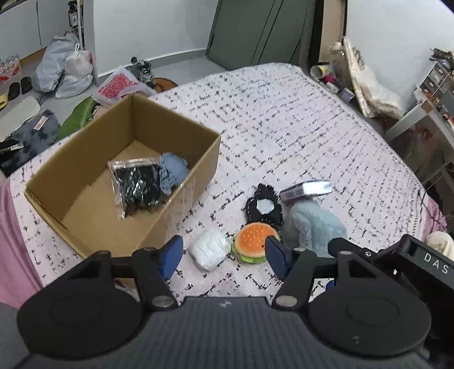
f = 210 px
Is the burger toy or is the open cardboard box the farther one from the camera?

Comparing how far the burger toy and the open cardboard box are from the camera, the farther is the burger toy.

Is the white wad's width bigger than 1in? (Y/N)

Y

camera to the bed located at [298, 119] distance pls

The bed sits 18.0in from the camera.

